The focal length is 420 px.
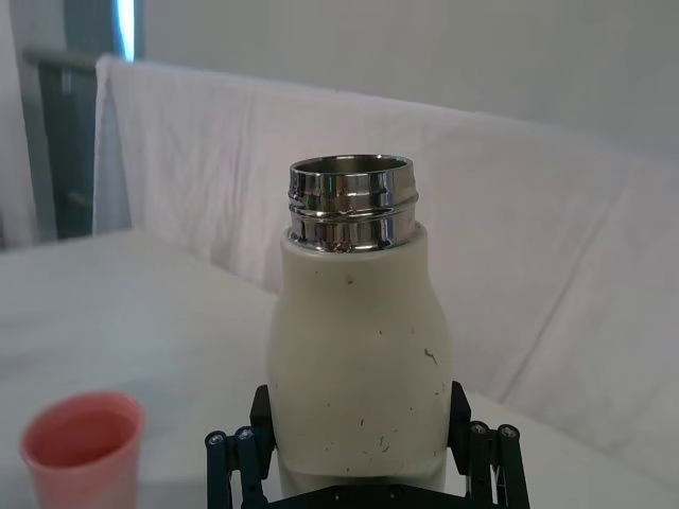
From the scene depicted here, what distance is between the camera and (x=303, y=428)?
0.465 ft

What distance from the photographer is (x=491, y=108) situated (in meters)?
0.715

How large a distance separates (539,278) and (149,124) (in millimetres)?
760

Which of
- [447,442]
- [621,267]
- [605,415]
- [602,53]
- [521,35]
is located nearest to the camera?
[447,442]

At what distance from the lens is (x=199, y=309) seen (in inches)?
22.72

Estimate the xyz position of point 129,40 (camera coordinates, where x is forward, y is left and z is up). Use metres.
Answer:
(1.203, 0.620, 0.641)

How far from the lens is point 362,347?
131 mm

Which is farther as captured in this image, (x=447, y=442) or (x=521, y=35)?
(x=521, y=35)

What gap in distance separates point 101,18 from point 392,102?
1042mm

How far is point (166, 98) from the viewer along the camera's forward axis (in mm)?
782

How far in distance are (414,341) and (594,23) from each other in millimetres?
700

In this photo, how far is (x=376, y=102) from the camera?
558mm

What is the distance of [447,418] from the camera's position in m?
0.152

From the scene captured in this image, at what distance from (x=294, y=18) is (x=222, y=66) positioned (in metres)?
0.249

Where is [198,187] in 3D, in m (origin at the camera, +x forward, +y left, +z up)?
(0.782, 0.271, 0.139)

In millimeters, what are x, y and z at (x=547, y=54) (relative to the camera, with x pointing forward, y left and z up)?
(653, -323, 326)

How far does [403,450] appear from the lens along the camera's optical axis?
0.141m

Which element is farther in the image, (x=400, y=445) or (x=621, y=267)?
(x=621, y=267)

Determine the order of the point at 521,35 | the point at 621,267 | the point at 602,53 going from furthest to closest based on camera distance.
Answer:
the point at 521,35
the point at 602,53
the point at 621,267

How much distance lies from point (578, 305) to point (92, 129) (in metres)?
1.209

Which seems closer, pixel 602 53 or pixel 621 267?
pixel 621 267

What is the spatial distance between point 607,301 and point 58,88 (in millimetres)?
1265

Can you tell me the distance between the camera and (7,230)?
1.229m
